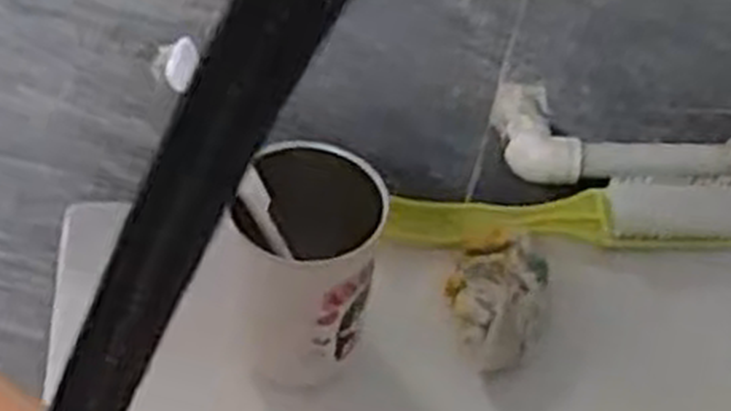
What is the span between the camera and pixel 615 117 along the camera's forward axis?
0.865 meters

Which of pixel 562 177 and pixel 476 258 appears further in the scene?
pixel 562 177

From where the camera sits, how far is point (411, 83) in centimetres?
83.7

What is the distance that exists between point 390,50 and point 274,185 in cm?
30.1

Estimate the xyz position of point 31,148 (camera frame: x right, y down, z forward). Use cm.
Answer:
(-25.2, -4.3, 82.8)

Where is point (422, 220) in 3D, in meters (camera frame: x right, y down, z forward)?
(0.034, 0.009, 0.662)

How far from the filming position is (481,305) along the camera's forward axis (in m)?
0.598

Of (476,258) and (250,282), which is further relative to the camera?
(476,258)

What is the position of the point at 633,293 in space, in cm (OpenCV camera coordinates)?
(15.2, 5.1, 64.2)

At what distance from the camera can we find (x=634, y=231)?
68.3cm

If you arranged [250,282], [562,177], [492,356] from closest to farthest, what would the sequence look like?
[250,282]
[492,356]
[562,177]

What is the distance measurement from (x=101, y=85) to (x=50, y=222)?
0.479ft

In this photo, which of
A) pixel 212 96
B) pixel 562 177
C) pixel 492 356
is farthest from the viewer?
pixel 562 177

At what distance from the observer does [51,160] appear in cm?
83.9

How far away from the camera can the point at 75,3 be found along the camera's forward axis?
736 mm

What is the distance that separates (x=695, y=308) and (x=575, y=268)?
7.4cm

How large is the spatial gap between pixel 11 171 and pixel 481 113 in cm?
36.1

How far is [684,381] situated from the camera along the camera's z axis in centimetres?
61.8

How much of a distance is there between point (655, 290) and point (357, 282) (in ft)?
0.696

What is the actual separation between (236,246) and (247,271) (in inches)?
0.52

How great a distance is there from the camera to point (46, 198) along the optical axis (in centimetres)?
86.6

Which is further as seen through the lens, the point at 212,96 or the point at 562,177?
the point at 562,177

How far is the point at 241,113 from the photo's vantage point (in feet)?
0.245
